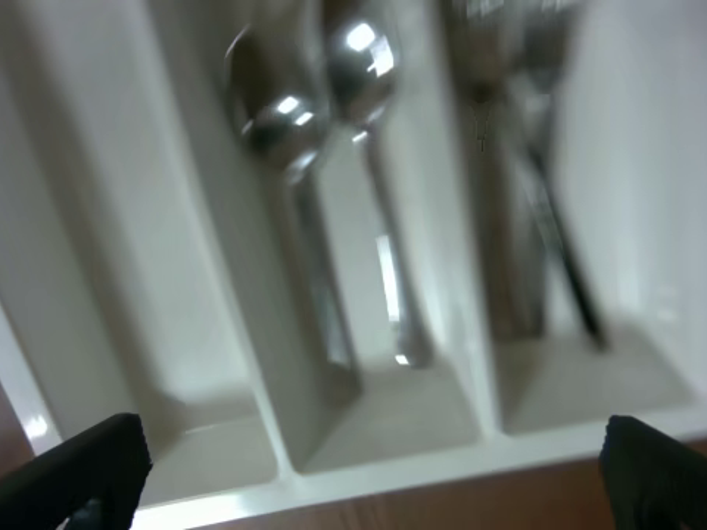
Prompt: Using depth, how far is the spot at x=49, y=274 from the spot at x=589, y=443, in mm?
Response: 277

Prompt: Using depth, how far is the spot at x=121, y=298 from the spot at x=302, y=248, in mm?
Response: 103

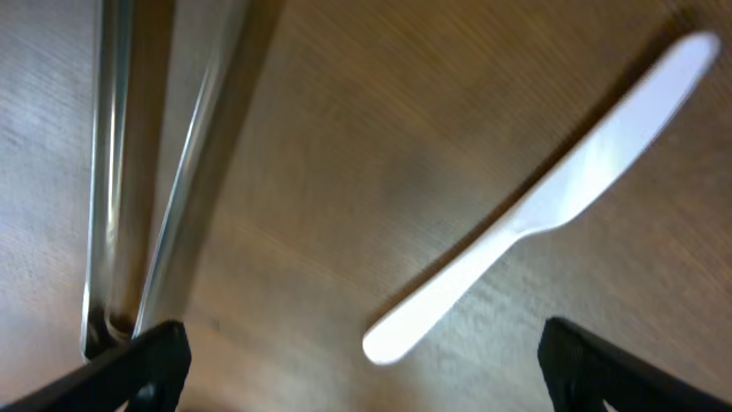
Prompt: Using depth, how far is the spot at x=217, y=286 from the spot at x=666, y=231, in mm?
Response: 193

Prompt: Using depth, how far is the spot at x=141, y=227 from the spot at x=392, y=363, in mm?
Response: 137

